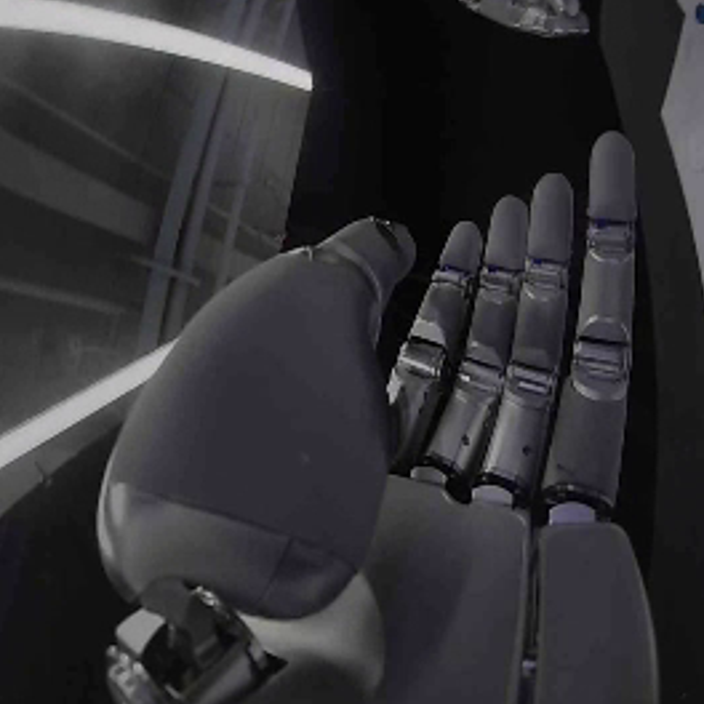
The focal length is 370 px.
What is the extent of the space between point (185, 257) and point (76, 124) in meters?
1.130

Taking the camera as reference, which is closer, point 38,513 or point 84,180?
point 38,513

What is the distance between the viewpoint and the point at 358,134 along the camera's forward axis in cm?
130.8

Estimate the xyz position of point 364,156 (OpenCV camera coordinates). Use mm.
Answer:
(49, -594, 1305)

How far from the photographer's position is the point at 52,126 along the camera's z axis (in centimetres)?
131.5

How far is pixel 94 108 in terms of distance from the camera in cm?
151.7

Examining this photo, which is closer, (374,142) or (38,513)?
(38,513)

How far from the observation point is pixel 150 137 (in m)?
1.942

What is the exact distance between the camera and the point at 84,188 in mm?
1611

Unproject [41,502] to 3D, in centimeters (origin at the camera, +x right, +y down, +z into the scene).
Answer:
(-61.9, 28.0, 57.4)

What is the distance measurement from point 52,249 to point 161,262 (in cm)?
83.1

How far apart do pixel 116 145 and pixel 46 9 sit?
1.188 m

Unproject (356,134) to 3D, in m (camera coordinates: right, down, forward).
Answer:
(0.019, -0.673, 1.314)

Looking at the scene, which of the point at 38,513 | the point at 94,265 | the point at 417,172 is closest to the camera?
the point at 38,513

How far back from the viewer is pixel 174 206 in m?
2.307

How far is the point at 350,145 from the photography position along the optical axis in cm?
132.5

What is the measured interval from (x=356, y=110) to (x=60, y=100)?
154.6 cm

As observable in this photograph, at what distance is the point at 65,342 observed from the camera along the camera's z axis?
1781 mm

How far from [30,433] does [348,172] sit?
1.394 metres

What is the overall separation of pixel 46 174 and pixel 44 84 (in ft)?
1.233

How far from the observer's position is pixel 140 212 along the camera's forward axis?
2040mm

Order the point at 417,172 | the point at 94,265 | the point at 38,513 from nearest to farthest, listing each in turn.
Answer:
the point at 38,513
the point at 417,172
the point at 94,265
